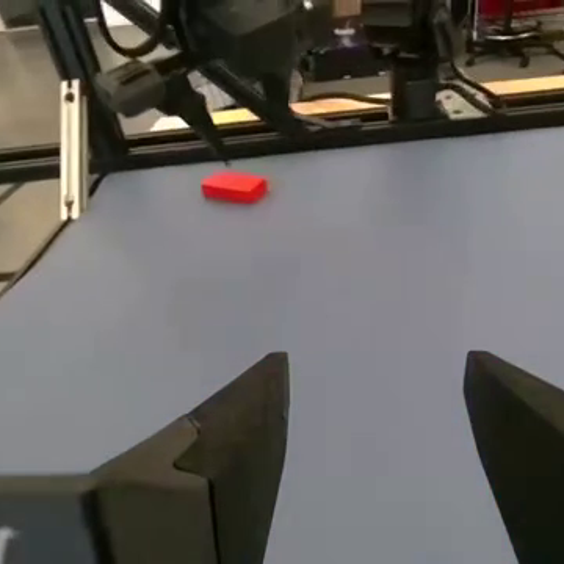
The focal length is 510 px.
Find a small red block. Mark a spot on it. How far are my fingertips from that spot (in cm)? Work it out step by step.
Where the fingertips would meet: at (378, 370), depth ≈ 10.9 cm
Small red block: at (234, 187), depth ≈ 48.0 cm
Ahead = object depth − fingertip depth = 48.0 − 10.9 = 37.1 cm
Right of the fingertips ≈ -10.0 cm
Down from the fingertips ≈ -11.0 cm
Total distance = √(ahead² + right² + down²) = √(37.1² + (-10.0)² + (-11.0)²) = 40.0 cm
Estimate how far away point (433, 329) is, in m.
0.320
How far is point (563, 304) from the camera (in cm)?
32.6
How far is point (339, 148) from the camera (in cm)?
55.8
